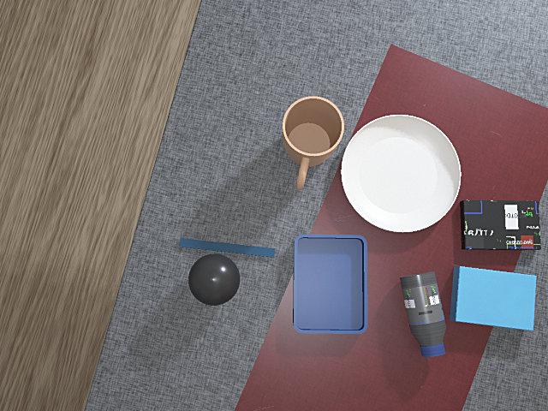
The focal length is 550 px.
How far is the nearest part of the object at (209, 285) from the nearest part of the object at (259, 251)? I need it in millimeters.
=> 14
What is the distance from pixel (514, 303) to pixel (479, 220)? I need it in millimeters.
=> 116
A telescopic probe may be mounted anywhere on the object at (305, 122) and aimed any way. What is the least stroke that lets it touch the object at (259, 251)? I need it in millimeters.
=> 87
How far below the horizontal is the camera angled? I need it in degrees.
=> 82
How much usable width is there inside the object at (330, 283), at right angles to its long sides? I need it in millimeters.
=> 88
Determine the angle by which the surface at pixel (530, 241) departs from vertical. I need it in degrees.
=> 90
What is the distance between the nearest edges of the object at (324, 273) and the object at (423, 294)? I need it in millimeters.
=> 42
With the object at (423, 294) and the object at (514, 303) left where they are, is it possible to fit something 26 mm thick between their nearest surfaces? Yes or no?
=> no
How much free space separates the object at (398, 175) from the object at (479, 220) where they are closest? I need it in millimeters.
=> 12
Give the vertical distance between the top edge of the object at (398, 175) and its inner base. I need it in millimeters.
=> 18
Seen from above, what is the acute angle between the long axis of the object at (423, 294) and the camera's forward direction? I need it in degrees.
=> 12
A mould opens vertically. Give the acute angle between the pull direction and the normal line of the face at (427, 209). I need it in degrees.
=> 21
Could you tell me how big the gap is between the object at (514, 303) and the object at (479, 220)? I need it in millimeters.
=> 25
